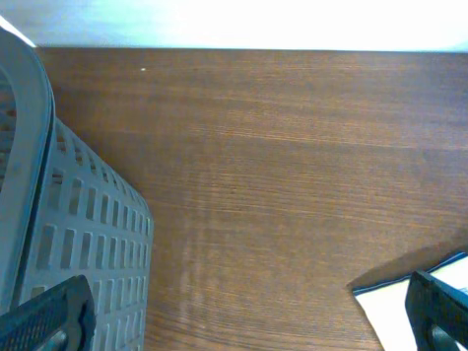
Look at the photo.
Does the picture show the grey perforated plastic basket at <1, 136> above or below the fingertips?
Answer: above
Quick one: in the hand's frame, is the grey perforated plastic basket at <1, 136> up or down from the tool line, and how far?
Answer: down by 4.3 centimetres
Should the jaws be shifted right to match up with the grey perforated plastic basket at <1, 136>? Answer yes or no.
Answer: no
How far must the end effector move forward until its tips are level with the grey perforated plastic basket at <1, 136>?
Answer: approx. 27.0 centimetres
